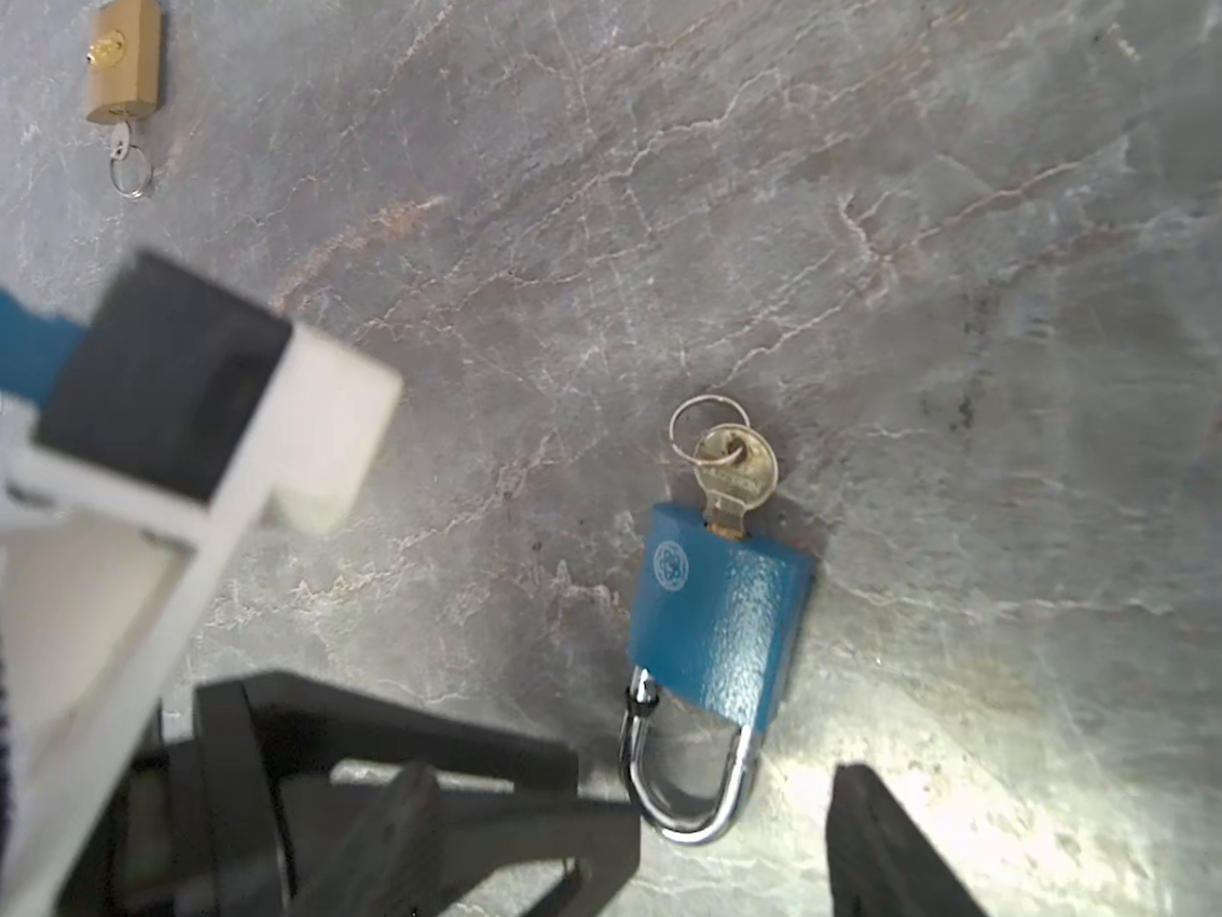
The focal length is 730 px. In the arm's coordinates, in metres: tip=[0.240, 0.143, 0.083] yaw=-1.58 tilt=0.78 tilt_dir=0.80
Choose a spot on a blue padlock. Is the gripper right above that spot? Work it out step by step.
Blue padlock: at (716, 628)
Going straight down, the gripper lands at: (826, 658)
Offset right in the picture ≈ -0.018 m
Offset up in the picture ≈ 0.006 m
Picture right, in the arm's axes = (cos(yaw), sin(yaw)) = (cos(-1.58), sin(-1.58)) = (-0.009, -1.000)
Picture up, in the arm's axes = (-sin(yaw), cos(yaw)) = (1.000, -0.009)
Move = offset right * picture right + offset up * picture up = -0.018 * (-0.009, -1.000) + 0.006 * (1.000, -0.009) = (0.006, 0.018) m
Target = tip + move = (0.240, 0.143) + (0.006, 0.018) = (0.246, 0.161) m
Length of the move = sqrt(0.006^2 + 0.018^2) = 0.019 m
Lined up (within 0.02 m)? 0.019 < 0.02, so yes
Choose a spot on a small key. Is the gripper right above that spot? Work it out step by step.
Small key: at (126, 150)
Going straight down, the gripper lands at: (826, 658)
Offset right in the picture ≈ -0.344 m
Offset up in the picture ≈ 0.170 m
Picture right, in the arm's axes = (cos(yaw), sin(yaw)) = (cos(-1.58), sin(-1.58)) = (-0.009, -1.000)
Picture up, in the arm's axes = (-sin(yaw), cos(yaw)) = (1.000, -0.009)
Move = offset right * picture right + offset up * picture up = -0.344 * (-0.009, -1.000) + 0.170 * (1.000, -0.009) = (0.173, 0.342) m
Target = tip + move = (0.240, 0.143) + (0.173, 0.342) = (0.413, 0.485) m
Length of the move = sqrt(0.173^2 + 0.342^2) = 0.383 m
Lined up (within 0.02 m)? 0.383 >= 0.02, so no
